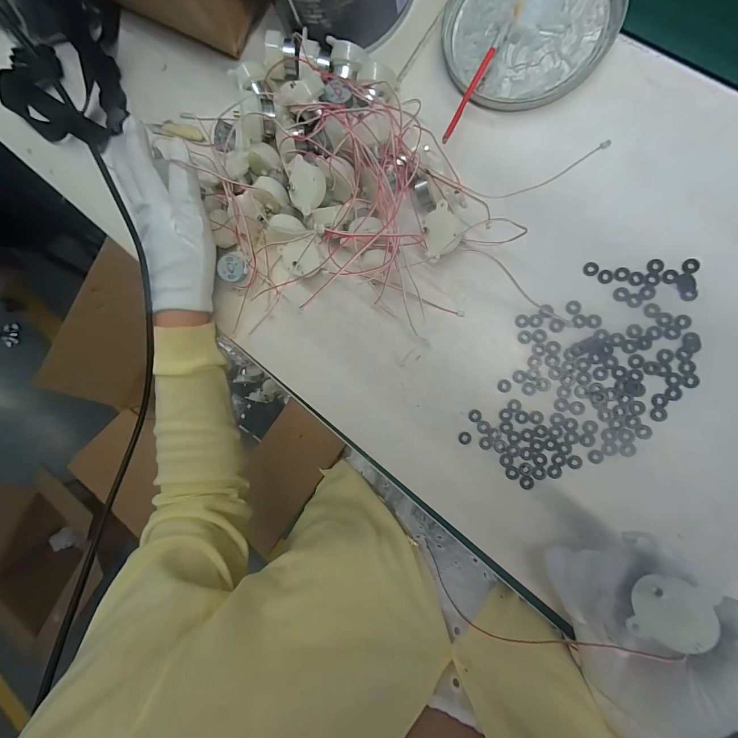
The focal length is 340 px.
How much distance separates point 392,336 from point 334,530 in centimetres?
18.6

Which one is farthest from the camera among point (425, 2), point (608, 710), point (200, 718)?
point (425, 2)

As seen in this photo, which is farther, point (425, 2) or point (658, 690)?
point (425, 2)

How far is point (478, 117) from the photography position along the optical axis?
0.28 metres

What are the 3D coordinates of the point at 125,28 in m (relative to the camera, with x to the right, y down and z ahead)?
(-0.265, -0.371, 0.366)

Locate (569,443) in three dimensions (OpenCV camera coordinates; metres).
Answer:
(0.159, 0.059, 0.267)

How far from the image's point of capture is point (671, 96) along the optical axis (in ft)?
0.81

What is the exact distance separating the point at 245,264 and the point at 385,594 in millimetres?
285

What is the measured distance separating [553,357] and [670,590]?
156mm

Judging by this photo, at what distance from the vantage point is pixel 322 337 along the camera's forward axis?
31.5 centimetres

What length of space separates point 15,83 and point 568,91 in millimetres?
570

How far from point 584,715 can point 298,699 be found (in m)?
0.19

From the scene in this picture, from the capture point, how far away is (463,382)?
11.30 inches

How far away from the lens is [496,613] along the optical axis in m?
0.25

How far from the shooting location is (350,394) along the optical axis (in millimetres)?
310

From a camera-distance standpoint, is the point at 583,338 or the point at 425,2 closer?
the point at 583,338

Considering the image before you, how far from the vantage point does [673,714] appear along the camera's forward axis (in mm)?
190

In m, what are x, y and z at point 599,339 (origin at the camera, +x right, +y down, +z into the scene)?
(0.178, -0.023, 0.261)

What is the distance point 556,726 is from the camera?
20.3 cm

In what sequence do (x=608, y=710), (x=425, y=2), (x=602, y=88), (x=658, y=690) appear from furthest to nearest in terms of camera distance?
(x=425, y=2), (x=602, y=88), (x=608, y=710), (x=658, y=690)

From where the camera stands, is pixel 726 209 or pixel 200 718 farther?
pixel 726 209

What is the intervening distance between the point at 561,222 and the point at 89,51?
49.4 centimetres

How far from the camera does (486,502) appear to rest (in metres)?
0.28
